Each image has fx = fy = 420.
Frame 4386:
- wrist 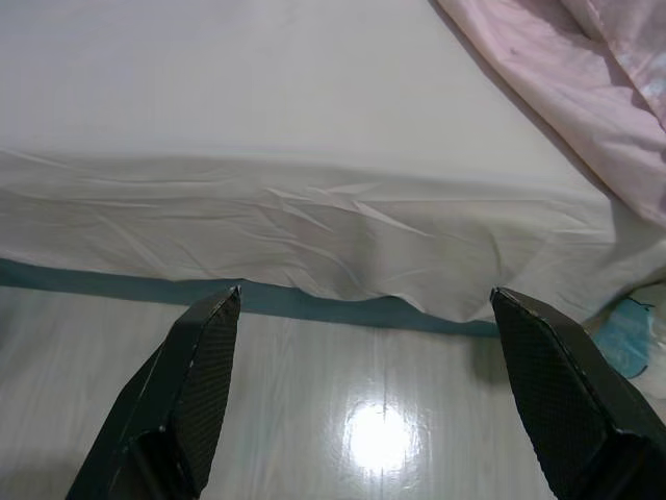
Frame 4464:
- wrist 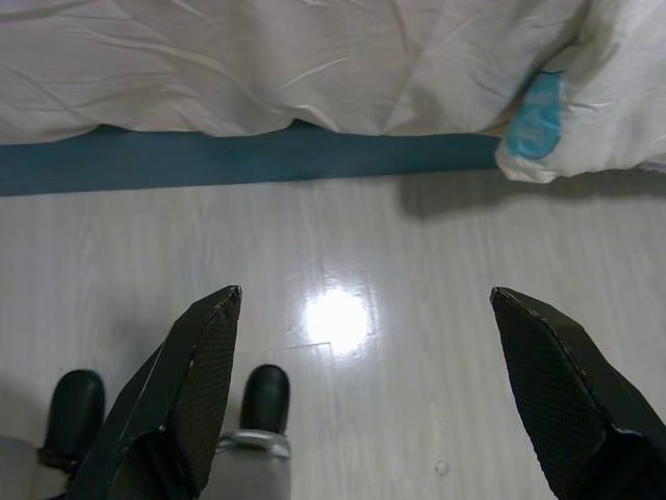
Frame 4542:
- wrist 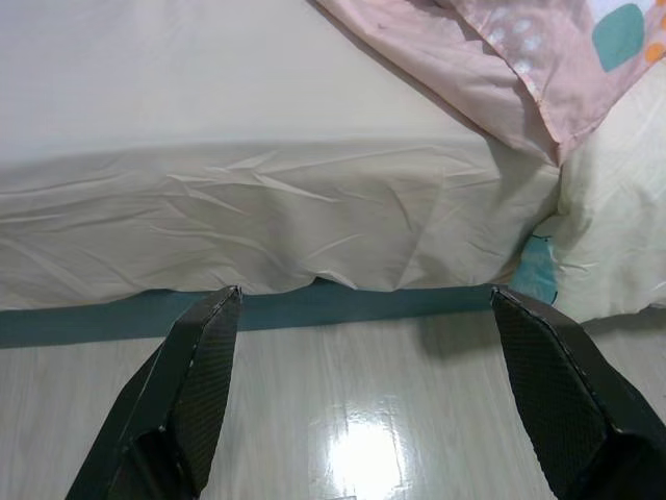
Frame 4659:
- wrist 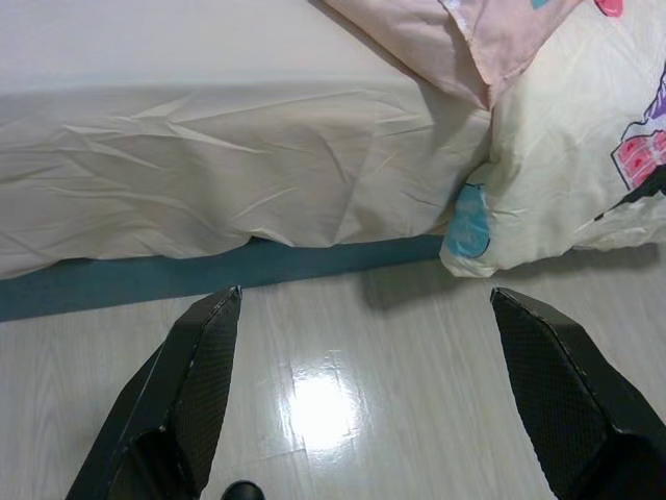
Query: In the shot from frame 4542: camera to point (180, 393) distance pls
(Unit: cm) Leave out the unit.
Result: 6.9
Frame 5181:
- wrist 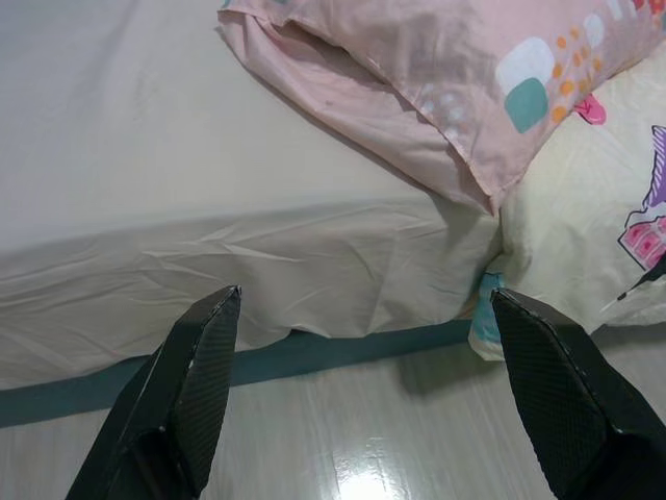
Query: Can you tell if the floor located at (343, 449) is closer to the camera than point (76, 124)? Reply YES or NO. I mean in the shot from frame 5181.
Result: NO
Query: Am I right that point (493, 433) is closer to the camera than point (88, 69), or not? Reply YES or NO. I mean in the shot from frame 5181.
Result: NO
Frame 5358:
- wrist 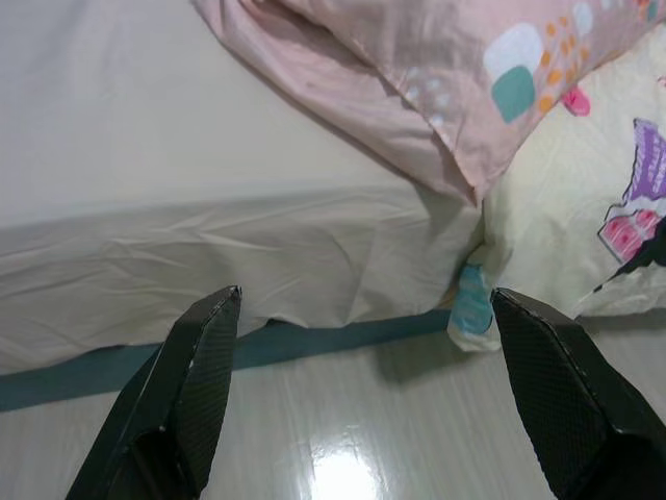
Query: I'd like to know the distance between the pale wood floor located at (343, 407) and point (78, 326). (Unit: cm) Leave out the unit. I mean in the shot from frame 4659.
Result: 43.8
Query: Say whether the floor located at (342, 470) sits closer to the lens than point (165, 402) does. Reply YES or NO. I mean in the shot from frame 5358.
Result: NO
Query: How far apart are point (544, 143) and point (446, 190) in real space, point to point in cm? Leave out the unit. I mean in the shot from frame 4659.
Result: 11.6
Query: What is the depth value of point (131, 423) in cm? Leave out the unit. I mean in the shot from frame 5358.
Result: 6.4
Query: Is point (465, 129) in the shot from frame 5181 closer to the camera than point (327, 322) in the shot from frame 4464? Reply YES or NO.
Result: YES
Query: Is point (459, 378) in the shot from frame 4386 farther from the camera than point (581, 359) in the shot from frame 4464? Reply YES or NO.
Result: YES
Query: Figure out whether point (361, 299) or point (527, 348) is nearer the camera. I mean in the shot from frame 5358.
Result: point (527, 348)
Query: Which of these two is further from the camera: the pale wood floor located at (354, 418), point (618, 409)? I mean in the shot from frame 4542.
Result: pale wood floor located at (354, 418)
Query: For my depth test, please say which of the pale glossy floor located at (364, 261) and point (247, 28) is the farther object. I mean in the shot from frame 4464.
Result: pale glossy floor located at (364, 261)
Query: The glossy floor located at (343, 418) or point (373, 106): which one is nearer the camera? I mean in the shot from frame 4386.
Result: point (373, 106)
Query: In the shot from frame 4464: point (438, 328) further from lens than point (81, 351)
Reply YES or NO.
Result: YES
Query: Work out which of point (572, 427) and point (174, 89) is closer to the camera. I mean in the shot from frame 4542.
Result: point (572, 427)
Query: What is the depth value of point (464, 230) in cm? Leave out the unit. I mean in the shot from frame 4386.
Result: 36.2
